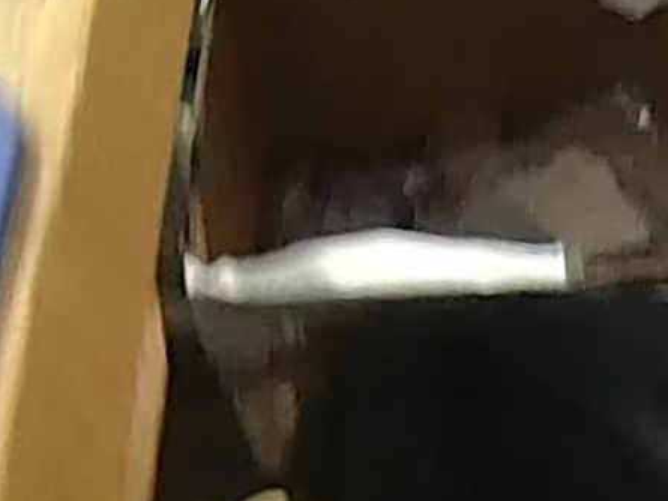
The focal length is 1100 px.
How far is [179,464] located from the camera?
1005 millimetres

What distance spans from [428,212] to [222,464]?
0.295m

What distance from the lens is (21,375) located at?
0.204 meters

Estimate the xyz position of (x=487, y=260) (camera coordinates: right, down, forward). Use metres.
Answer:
(0.094, 0.006, 0.672)

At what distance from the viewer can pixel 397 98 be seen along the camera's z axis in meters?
0.934

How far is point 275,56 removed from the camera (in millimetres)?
892

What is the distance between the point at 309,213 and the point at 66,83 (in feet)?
2.529

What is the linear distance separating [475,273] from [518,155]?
23.3 cm

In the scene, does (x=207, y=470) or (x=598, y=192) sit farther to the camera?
(x=207, y=470)

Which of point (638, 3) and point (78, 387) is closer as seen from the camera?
point (78, 387)

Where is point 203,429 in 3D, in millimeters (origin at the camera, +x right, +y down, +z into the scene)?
(-116, 161, 1009)

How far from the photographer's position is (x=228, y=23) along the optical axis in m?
0.862

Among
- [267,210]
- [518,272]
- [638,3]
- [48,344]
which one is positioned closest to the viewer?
[48,344]

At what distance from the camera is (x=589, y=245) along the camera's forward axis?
35.35 inches

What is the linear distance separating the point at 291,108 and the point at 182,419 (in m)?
0.298

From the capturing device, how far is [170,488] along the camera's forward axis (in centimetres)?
99.8

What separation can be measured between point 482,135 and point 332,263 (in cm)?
33.3

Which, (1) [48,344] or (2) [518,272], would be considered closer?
(1) [48,344]

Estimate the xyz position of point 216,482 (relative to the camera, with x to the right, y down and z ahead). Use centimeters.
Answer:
(-10.4, 20.8, 100.8)

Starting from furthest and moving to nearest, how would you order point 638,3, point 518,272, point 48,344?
point 638,3
point 518,272
point 48,344

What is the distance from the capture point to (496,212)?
1010mm

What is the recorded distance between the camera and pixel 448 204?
1.007 metres

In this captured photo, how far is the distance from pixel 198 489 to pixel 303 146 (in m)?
0.322
